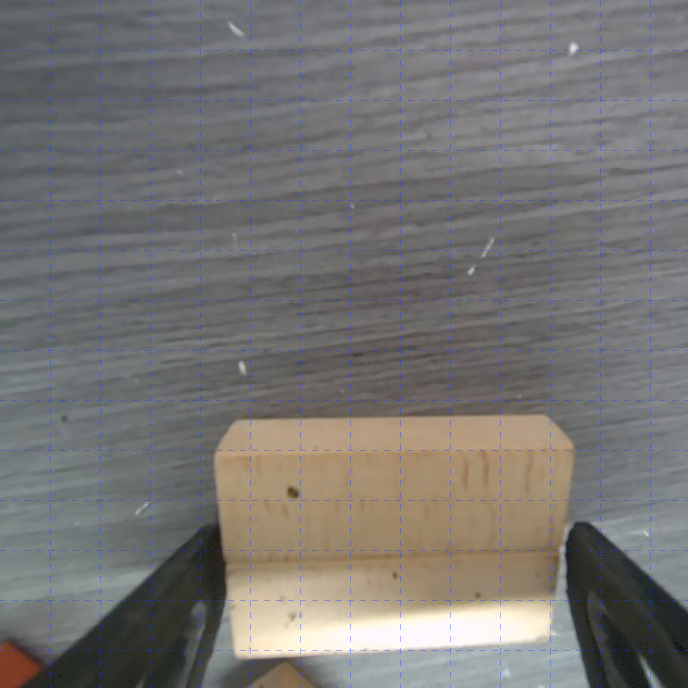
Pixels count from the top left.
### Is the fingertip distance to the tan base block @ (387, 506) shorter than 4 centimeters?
yes

